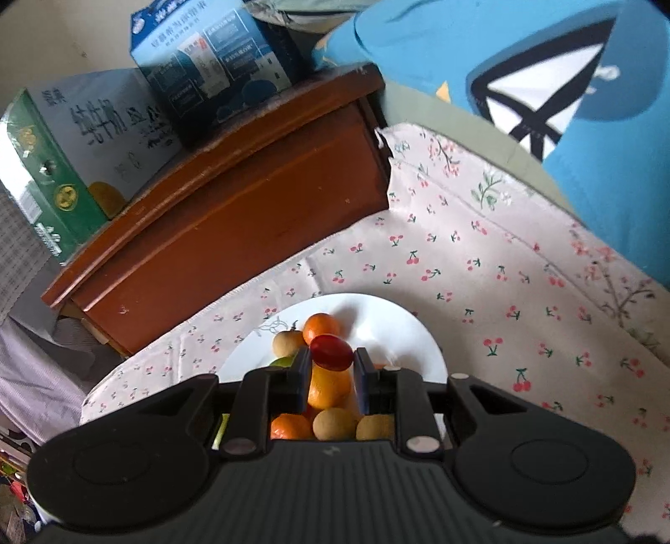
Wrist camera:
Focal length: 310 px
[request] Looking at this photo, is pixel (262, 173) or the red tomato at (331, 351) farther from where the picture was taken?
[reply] Pixel (262, 173).
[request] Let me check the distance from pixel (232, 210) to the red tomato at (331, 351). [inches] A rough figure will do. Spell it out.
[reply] Nine inches.
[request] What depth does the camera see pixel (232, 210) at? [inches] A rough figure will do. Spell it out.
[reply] Twelve inches.
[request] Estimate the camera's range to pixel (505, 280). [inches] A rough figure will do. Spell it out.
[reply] Eight inches.
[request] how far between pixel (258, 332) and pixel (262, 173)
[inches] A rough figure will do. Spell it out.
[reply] Six inches.
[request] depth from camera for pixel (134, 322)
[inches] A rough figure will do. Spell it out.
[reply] Fourteen inches.
